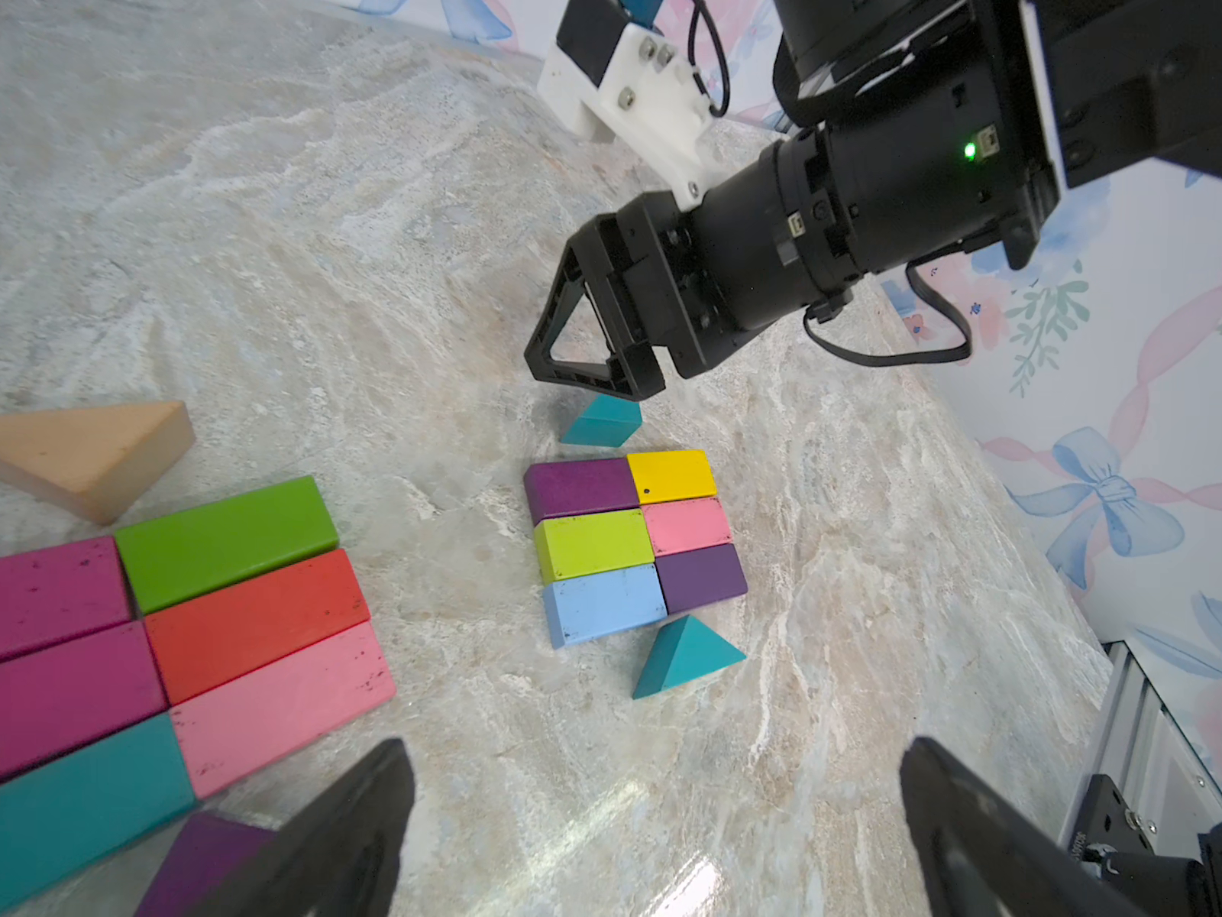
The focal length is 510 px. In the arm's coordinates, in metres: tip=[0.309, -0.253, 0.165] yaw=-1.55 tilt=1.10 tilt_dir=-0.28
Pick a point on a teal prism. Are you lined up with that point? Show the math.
Teal prism: pixel (683, 656)
Where the gripper would land if it went straight down: (473, 782)
Gap right in the picture ≈ 0.085 m
Gap up in the picture ≈ 0.050 m
Picture right, in the arm's axes = (cos(yaw), sin(yaw)) = (cos(-1.55), sin(-1.55)) = (0.021, -1.000)
Picture up, in the arm's axes = (-sin(yaw), cos(yaw)) = (1.000, 0.021)
Move = gap right × picture right + gap up × picture up = 0.085 × (0.021, -1.000) + 0.050 × (1.000, 0.021) = (0.052, -0.084) m
New position = tip + move = (0.309, -0.253) + (0.052, -0.084) = (0.361, -0.337) m
Length of the move = √(0.052² + (-0.084)²) = 0.099 m
Lined up (within 0.02 m)? 0.099 ≥ 0.02, so no
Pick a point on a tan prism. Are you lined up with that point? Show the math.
Tan prism: pixel (72, 457)
Where the gripper would land if it went straight down: (473, 782)
Gap right in the picture ≈ -0.148 m
Gap up in the picture ≈ 0.083 m
Picture right, in the arm's axes = (cos(yaw), sin(yaw)) = (cos(-1.55), sin(-1.55)) = (0.021, -1.000)
Picture up, in the arm's axes = (-sin(yaw), cos(yaw)) = (1.000, 0.021)
Move = gap right × picture right + gap up × picture up = -0.148 × (0.021, -1.000) + 0.083 × (1.000, 0.021) = (0.080, 0.150) m
New position = tip + move = (0.309, -0.253) + (0.080, 0.150) = (0.389, -0.103) m
Length of the move = √(0.080² + 0.150²) = 0.170 m
Lined up (within 0.02 m)? 0.170 ≥ 0.02, so no
